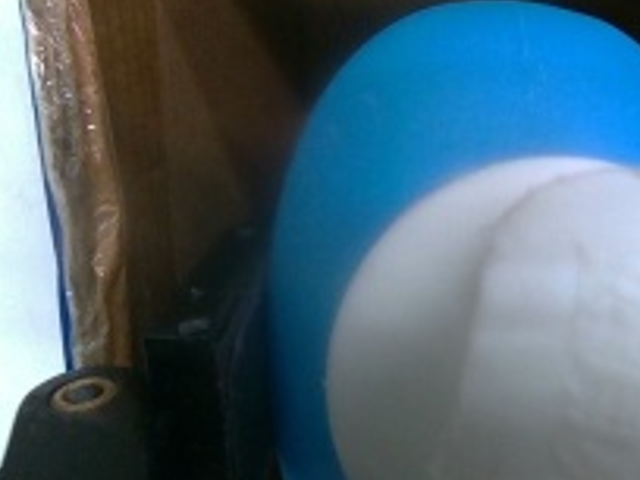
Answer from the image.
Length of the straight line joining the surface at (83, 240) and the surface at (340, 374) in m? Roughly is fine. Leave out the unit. 0.04
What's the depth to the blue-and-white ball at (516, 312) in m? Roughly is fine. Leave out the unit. 0.06
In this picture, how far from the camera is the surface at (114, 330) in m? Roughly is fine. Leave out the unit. 0.07
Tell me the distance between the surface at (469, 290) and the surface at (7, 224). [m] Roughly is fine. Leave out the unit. 0.24
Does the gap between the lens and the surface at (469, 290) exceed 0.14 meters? no
